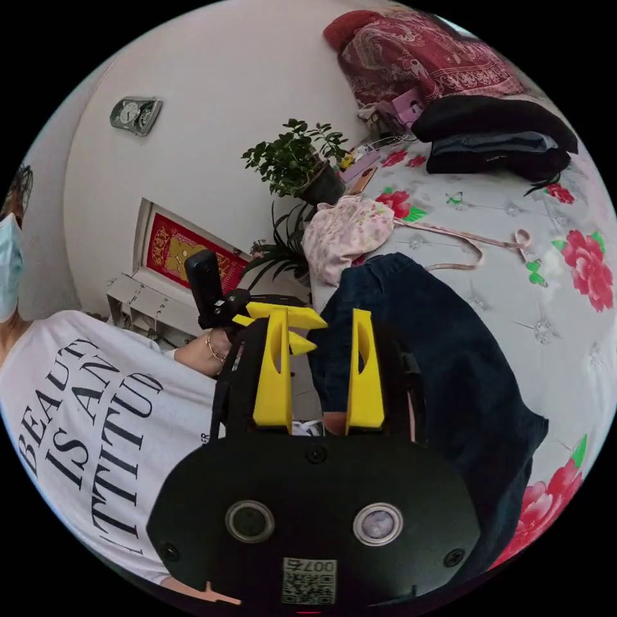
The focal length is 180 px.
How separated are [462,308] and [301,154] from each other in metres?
0.804

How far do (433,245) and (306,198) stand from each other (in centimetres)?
56.8

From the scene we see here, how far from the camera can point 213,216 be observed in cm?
114.3

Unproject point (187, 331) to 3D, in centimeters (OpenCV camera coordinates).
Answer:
(-130.4, 18.2, 165.3)

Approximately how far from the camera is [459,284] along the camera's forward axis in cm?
22.9

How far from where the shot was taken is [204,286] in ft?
0.701

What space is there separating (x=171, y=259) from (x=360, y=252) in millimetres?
1929

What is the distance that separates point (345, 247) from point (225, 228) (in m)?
1.221

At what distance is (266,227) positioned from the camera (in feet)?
4.093

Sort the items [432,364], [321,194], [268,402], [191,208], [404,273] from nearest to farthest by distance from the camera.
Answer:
[268,402] → [432,364] → [404,273] → [321,194] → [191,208]

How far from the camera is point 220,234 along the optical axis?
4.121ft

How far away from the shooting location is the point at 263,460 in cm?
4.2

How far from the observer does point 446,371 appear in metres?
0.180

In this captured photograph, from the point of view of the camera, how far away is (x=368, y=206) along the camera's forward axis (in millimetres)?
398

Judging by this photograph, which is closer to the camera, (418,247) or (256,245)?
(418,247)

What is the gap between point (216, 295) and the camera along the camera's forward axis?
0.238 m

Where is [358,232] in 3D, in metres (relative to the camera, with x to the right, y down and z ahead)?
(0.114, -0.193, 0.393)

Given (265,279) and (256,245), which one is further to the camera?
(265,279)

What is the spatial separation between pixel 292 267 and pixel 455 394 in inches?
49.59

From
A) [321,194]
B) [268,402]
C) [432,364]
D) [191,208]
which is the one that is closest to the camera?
[268,402]

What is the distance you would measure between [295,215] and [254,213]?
1.034 ft

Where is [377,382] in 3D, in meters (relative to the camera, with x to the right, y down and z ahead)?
(0.029, 0.029, 0.071)

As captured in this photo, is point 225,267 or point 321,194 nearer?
point 321,194
